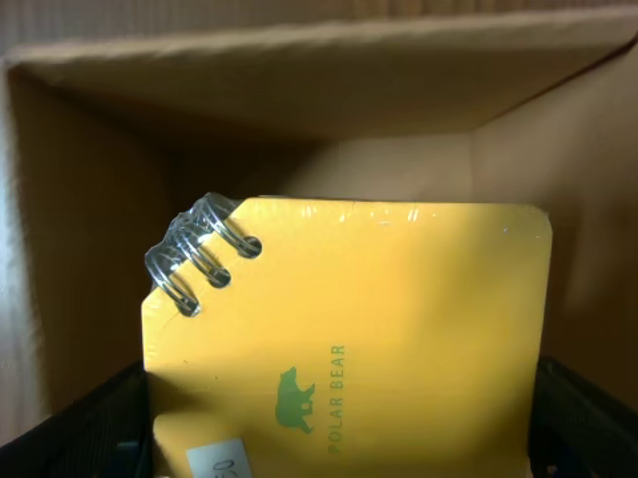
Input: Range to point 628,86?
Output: Point 628,86 lies at roughly 99 millimeters from the camera.
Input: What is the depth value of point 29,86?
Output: From the viewpoint of this photo, point 29,86 is 92 millimeters away.
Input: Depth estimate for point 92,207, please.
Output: The z-distance from the camera to point 92,207 is 118 millimeters.
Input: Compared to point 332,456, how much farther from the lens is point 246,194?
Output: From the camera, point 246,194 is more distant than point 332,456 by 103 millimeters.
